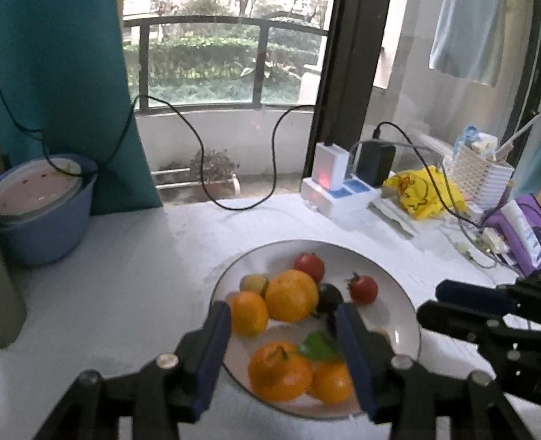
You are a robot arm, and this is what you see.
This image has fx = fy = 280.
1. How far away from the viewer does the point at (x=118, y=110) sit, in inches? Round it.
10 inches.
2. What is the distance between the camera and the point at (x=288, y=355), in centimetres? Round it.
16 centimetres.
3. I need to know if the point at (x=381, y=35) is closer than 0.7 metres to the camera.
Yep.
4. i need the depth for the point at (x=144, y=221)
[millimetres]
324 millimetres.
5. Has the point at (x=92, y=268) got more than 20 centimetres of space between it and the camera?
Yep.
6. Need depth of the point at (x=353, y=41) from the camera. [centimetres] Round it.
35 centimetres.
